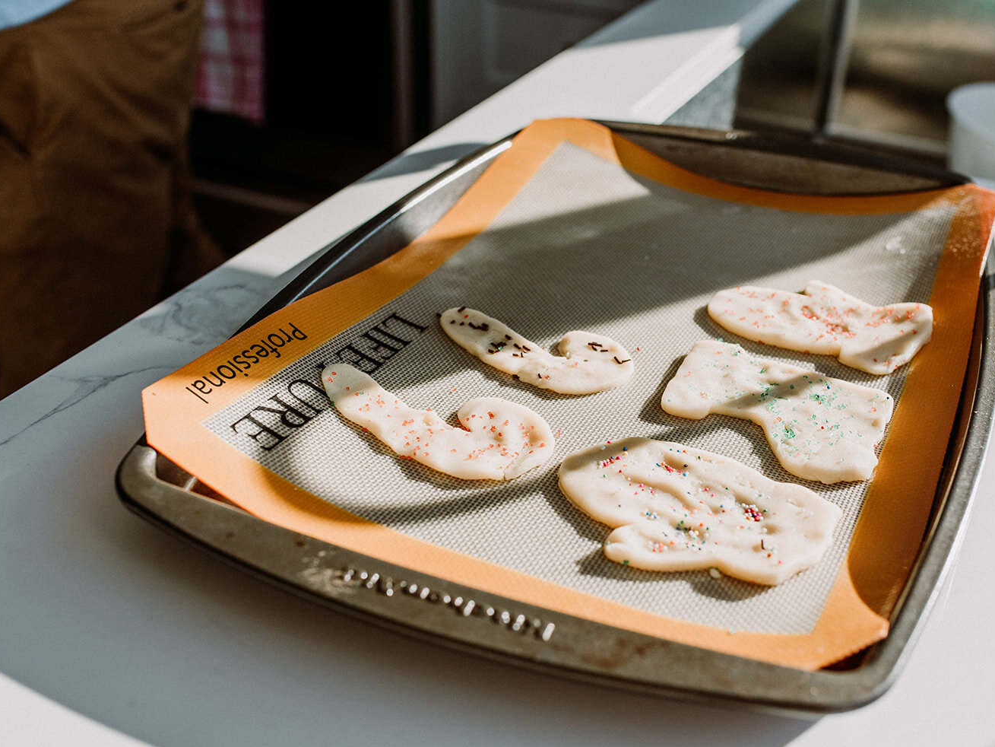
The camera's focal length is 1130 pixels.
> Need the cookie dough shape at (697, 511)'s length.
13.2 centimetres
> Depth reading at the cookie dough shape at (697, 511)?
53.8 centimetres
